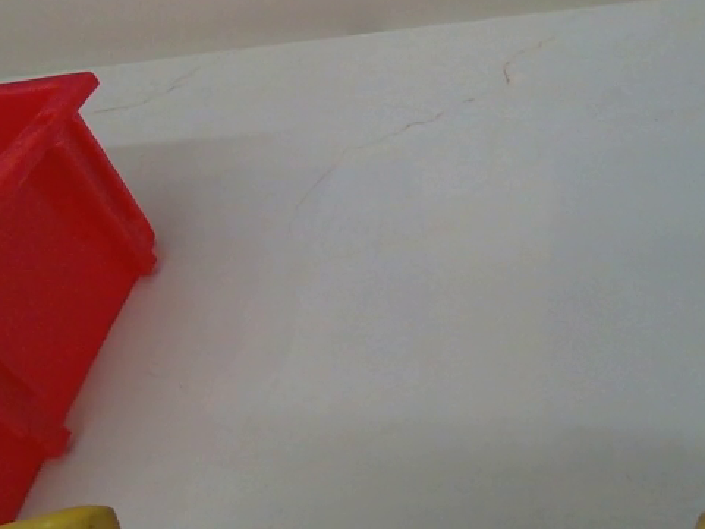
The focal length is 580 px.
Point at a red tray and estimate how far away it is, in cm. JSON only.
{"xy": [41, 236], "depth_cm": 19.8}
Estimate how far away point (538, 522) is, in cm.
16.4
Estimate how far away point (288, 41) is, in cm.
41.4
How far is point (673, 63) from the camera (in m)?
0.302
